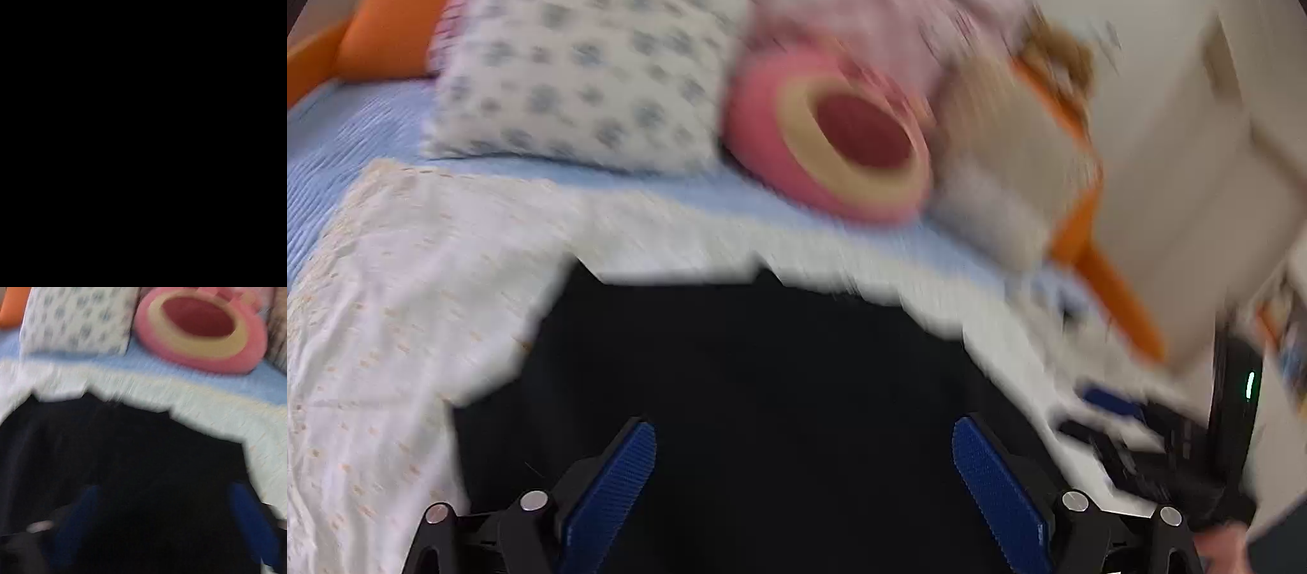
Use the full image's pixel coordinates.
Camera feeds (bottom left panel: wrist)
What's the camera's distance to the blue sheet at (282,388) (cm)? Roughly 42.9 cm.
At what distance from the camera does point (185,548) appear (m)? I'd say 0.187 m.
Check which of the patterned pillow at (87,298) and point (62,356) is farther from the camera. Probably point (62,356).
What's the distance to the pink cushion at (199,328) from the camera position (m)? 0.399 m.
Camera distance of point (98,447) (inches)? About 11.3 in from the camera.
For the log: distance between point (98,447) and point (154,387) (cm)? approx 18.5 cm
